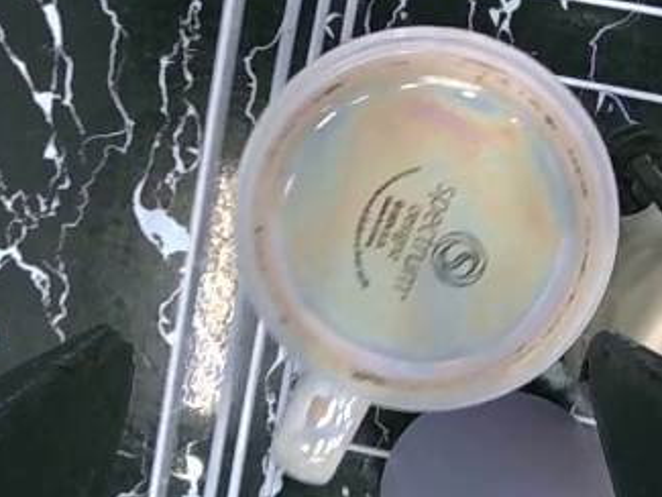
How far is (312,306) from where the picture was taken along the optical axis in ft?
0.580

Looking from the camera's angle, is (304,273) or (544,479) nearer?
(304,273)

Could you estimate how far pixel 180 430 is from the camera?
1.084 ft

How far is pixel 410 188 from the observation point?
6.81 inches

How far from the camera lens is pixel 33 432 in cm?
10.9

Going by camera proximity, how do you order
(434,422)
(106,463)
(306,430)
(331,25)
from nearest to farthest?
1. (106,463)
2. (306,430)
3. (434,422)
4. (331,25)

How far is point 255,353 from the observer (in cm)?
29.1

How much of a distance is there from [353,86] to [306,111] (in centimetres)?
1.1

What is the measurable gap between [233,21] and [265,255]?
62 mm

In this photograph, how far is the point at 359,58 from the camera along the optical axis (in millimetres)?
169

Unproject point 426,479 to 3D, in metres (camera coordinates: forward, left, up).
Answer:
(0.244, -0.030, -0.071)

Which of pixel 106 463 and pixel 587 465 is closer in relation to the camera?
pixel 106 463

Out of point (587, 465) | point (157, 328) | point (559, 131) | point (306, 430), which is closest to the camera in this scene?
point (559, 131)

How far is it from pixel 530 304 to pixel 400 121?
49 millimetres

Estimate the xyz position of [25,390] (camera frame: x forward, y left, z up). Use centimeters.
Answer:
(11.0, 4.2, -1.9)

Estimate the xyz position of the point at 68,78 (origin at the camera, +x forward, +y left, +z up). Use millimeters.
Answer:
(321, 104, 68)

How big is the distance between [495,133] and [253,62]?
0.166 meters

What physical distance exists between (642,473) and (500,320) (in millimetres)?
58

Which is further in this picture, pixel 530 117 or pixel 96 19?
pixel 96 19

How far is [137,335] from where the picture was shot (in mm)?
328

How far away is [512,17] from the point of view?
300 mm

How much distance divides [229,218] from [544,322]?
174 mm

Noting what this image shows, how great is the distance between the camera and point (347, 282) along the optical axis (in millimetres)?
177
